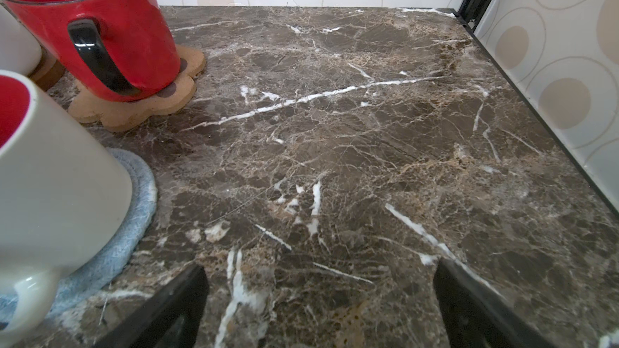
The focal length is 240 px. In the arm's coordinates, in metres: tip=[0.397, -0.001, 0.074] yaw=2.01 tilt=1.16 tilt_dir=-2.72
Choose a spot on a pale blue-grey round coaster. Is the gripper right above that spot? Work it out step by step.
Pale blue-grey round coaster: at (129, 234)
Going straight down, the gripper lands at: (315, 300)
Error right in the image ≈ -0.123 m
Error up in the image ≈ 0.035 m
Image right, in the arm's axes = (cos(yaw), sin(yaw)) = (cos(2.01), sin(2.01)) = (-0.425, 0.905)
Image up, in the arm's axes = (-sin(yaw), cos(yaw)) = (-0.905, -0.425)
Move = error right * image right + error up * image up = -0.123 * (-0.425, 0.905) + 0.035 * (-0.905, -0.425) = (0.021, -0.126) m
Target = tip + move = (0.397, -0.001) + (0.021, -0.126) = (0.418, -0.127) m
Length of the move = sqrt(0.021^2 + (-0.126)^2) = 0.128 m
Lined up (within 0.02 m)? 0.128 >= 0.02, so no
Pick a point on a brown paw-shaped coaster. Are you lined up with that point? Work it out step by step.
Brown paw-shaped coaster: at (136, 108)
Going straight down, the gripper lands at: (315, 300)
Error right in the image ≈ -0.165 m
Error up in the image ≈ 0.138 m
Image right, in the arm's axes = (cos(yaw), sin(yaw)) = (cos(2.01), sin(2.01)) = (-0.425, 0.905)
Image up, in the arm's axes = (-sin(yaw), cos(yaw)) = (-0.905, -0.425)
Move = error right * image right + error up * image up = -0.165 * (-0.425, 0.905) + 0.138 * (-0.905, -0.425) = (-0.055, -0.208) m
Target = tip + move = (0.397, -0.001) + (-0.055, -0.208) = (0.342, -0.209) m
Length of the move = sqrt((-0.055)^2 + (-0.208)^2) = 0.215 m
Lined up (within 0.02 m)? 0.215 >= 0.02, so no
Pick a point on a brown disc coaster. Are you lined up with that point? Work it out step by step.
Brown disc coaster: at (51, 74)
Going straight down, the gripper lands at: (315, 300)
Error right in the image ≈ -0.266 m
Error up in the image ≈ 0.178 m
Image right, in the arm's axes = (cos(yaw), sin(yaw)) = (cos(2.01), sin(2.01)) = (-0.425, 0.905)
Image up, in the arm's axes = (-sin(yaw), cos(yaw)) = (-0.905, -0.425)
Move = error right * image right + error up * image up = -0.266 * (-0.425, 0.905) + 0.178 * (-0.905, -0.425) = (-0.048, -0.316) m
Target = tip + move = (0.397, -0.001) + (-0.048, -0.316) = (0.349, -0.317) m
Length of the move = sqrt((-0.048)^2 + (-0.316)^2) = 0.320 m
Lined up (within 0.02 m)? 0.320 >= 0.02, so no
